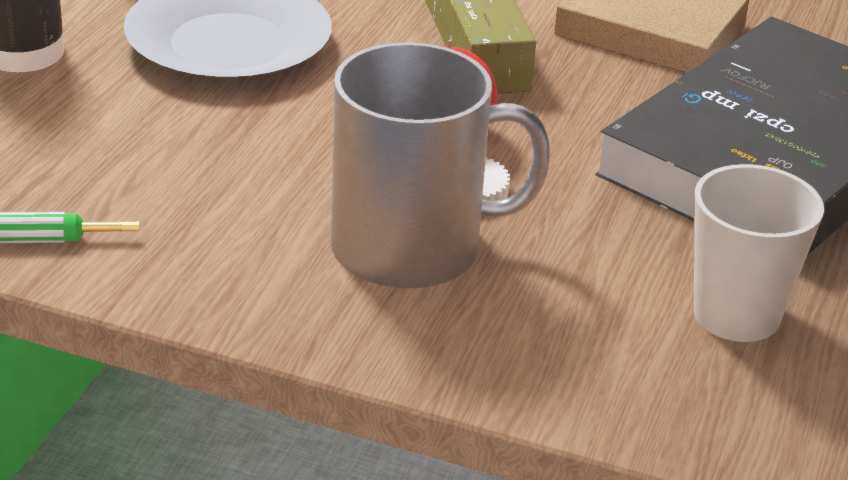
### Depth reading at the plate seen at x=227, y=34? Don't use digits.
one hundred twenty centimetres

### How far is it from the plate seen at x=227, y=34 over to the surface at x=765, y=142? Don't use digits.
thirty-eight centimetres

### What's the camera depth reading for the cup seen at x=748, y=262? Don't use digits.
ninety-two centimetres

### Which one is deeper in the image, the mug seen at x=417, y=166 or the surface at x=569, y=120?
the surface at x=569, y=120

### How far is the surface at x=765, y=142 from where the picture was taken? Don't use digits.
one hundred seven centimetres

